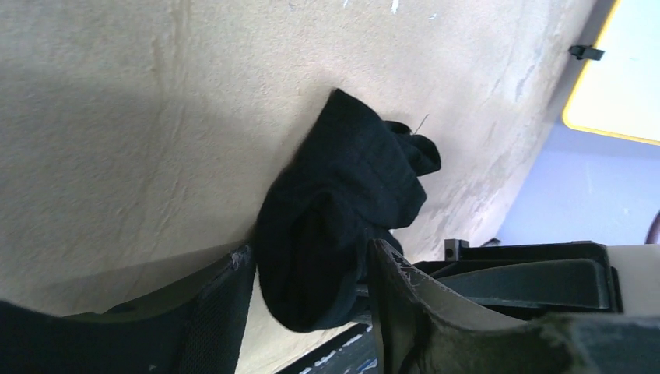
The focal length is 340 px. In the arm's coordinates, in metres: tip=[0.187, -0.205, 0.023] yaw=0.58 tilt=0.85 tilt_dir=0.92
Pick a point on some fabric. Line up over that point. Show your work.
Fabric: at (347, 194)
Spot straight below the gripper: (317, 246)
Error right in the image ≈ 0.023 m
Error up in the image ≈ 0.016 m
Image right, in the arm's axes = (cos(yaw), sin(yaw)) = (cos(0.58), sin(0.58)) = (0.836, 0.548)
Image up, in the arm's axes = (-sin(yaw), cos(yaw)) = (-0.548, 0.836)
Move = error right * image right + error up * image up = 0.023 * (0.836, 0.548) + 0.016 * (-0.548, 0.836) = (0.010, 0.026) m
Target = tip + move = (0.187, -0.205) + (0.010, 0.026) = (0.197, -0.179) m
Distance to move = sqrt(0.010^2 + 0.026^2) = 0.028 m
Lined up before moving (within 0.02 m)? 0.028 >= 0.02, so no
